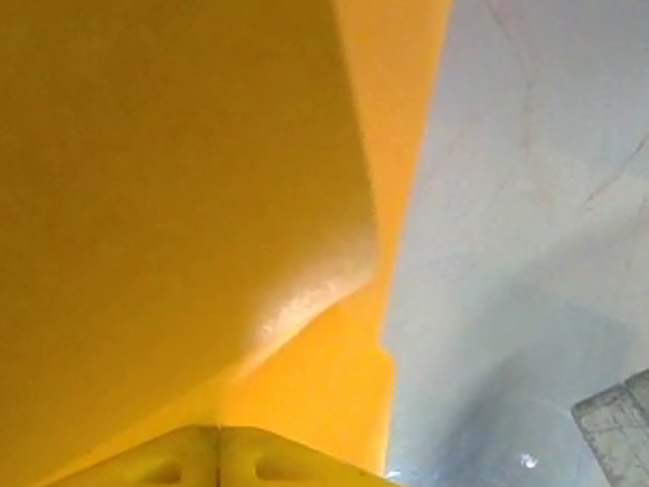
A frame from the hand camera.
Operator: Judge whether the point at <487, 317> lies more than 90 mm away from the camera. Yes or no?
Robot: yes
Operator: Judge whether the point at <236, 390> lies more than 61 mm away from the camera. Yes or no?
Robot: yes
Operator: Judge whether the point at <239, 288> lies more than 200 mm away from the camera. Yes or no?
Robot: no
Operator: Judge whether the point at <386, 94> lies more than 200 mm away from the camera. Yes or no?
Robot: no
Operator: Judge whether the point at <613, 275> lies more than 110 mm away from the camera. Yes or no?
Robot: yes
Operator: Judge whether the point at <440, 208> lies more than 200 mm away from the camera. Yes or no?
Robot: no
